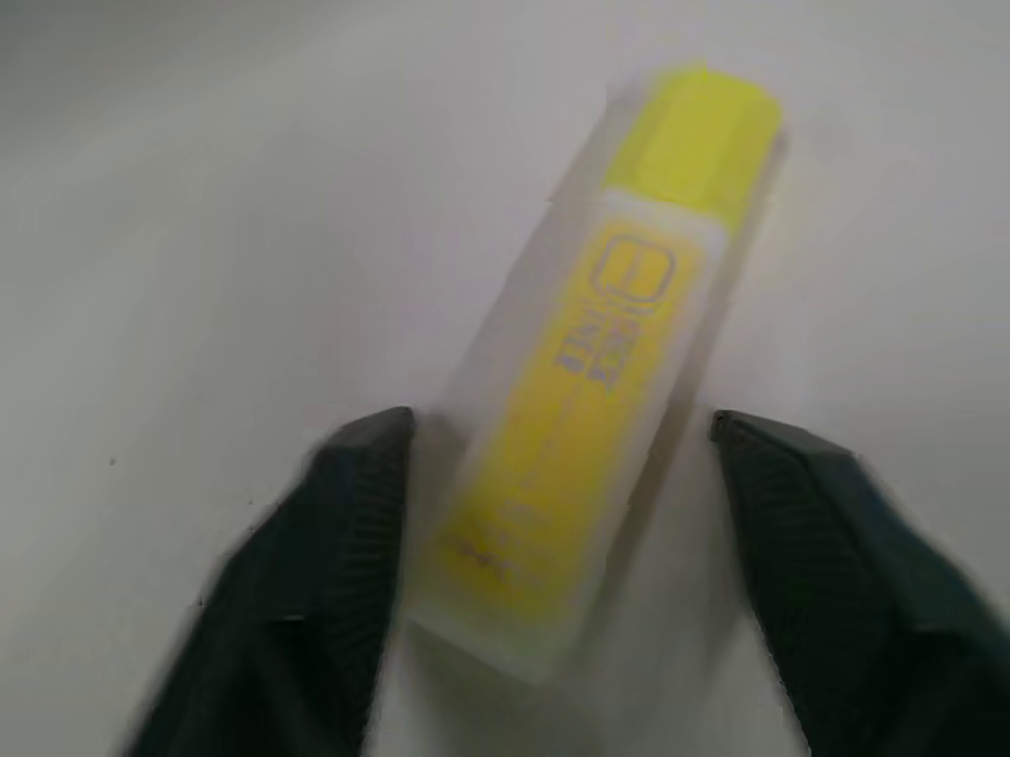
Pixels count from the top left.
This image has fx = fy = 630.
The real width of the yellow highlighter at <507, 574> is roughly 22 mm.
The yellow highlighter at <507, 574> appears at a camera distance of 81 mm.
